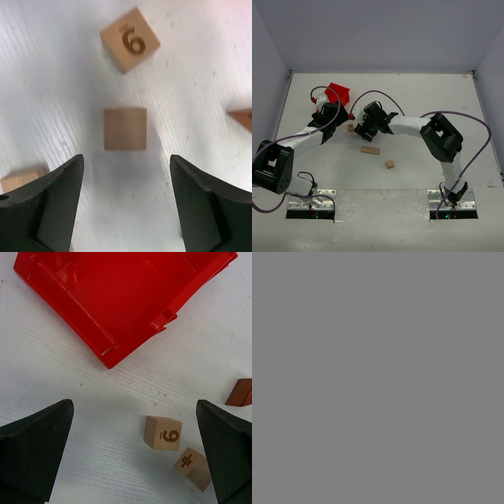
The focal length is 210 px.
Query: Camera view: the brown wedge at (250, 392) left or right of the gripper?
Result: Right.
Query: need to line the fingers up with the marked cube at (189, 464), which way, left or right?
Result: Right.
Query: How much farther forward along the gripper's axis is the red bin at (125, 294) than the fingertips? (in mm)
Result: 142 mm.
Query: What is the remaining forward travel for the fingers to reach the brown wedge at (250, 392)? (in mm)
Result: 70 mm.
